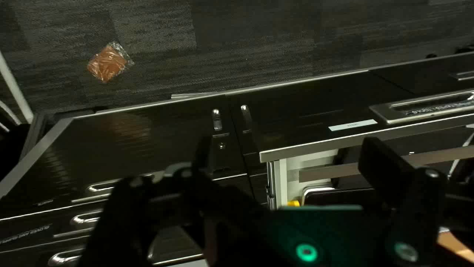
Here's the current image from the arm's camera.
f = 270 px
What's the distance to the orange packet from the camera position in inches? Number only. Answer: 47.2
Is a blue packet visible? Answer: Nope.
